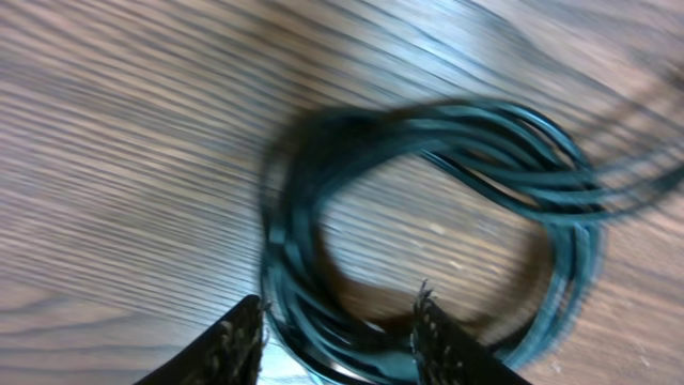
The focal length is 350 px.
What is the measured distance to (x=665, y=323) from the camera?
160 mm

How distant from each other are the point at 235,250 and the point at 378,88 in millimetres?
87

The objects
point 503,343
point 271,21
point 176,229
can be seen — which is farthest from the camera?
point 503,343

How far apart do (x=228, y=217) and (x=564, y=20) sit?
0.470 feet

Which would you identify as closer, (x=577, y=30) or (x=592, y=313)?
(x=577, y=30)

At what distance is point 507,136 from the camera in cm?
12.7

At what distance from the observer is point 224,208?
0.139m

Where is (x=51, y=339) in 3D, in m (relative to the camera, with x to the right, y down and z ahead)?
(-0.134, 0.067, 0.158)

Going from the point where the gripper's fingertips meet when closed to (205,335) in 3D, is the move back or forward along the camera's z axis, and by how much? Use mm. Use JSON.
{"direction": "back", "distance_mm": 26}

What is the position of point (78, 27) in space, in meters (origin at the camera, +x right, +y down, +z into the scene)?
(-0.090, -0.057, 0.117)

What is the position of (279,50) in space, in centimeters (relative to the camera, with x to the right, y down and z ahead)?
(-2.2, -5.0, 12.1)

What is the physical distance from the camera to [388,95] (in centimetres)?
12.6

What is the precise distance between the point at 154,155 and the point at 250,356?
0.287 ft

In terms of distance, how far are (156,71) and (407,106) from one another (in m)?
0.091

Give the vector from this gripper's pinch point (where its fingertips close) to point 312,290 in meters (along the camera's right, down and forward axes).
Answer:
(-0.011, 0.005, 0.044)

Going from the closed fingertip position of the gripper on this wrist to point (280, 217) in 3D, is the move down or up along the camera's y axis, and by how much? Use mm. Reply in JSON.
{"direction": "up", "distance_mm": 25}

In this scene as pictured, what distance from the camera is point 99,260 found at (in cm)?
14.5

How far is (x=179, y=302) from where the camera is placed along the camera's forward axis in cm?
15.3

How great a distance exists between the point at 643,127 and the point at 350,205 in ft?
0.382

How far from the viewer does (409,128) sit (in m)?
0.122

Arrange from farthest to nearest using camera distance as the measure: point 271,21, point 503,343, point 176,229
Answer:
point 503,343
point 176,229
point 271,21

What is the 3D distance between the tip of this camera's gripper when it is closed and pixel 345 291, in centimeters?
5.7

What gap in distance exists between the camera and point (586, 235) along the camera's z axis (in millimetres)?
144

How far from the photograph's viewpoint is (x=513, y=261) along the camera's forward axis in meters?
0.149

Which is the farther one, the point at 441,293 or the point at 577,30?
the point at 441,293

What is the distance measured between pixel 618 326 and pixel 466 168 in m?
0.113

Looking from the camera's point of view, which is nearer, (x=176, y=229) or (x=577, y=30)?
(x=577, y=30)
